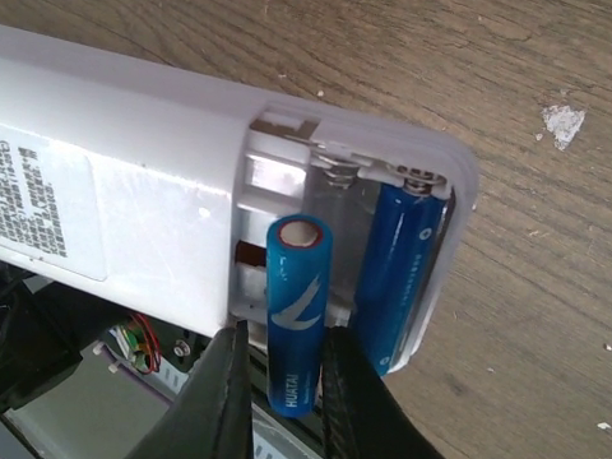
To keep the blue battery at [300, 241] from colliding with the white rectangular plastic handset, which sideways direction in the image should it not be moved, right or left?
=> left
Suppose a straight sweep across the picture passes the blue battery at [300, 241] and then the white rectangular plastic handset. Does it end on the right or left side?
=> left
